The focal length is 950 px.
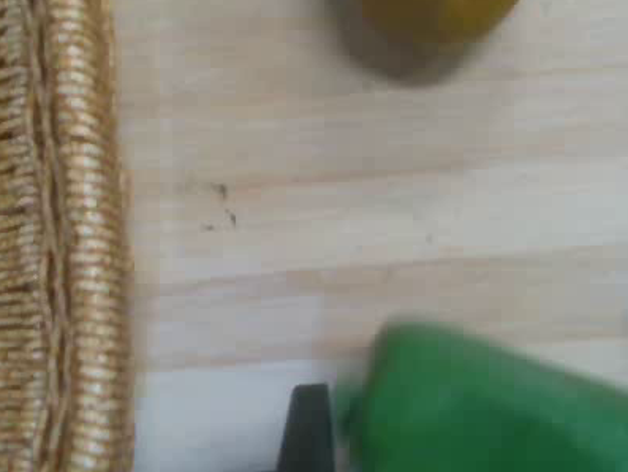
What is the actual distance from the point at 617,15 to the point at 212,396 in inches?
6.16

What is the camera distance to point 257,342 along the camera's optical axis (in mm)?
272

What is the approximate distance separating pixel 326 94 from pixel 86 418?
11.1cm

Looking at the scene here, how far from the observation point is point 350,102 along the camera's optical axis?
274 mm

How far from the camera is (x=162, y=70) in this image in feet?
0.93

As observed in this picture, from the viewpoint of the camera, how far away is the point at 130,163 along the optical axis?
28.3cm

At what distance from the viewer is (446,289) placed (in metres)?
0.27

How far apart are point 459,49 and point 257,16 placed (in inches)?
2.35

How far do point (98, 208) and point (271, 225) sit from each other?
4.8 centimetres

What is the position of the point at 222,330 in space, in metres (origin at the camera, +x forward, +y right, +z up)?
(0.274, -0.026, -0.027)

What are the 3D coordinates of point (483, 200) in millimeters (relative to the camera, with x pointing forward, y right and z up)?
(266, 47, 10)

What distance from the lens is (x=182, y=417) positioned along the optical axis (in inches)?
10.77

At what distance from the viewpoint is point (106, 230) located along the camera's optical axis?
25.5 cm

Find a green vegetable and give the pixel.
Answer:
(529, 442)

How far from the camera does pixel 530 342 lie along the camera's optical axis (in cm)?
26.0
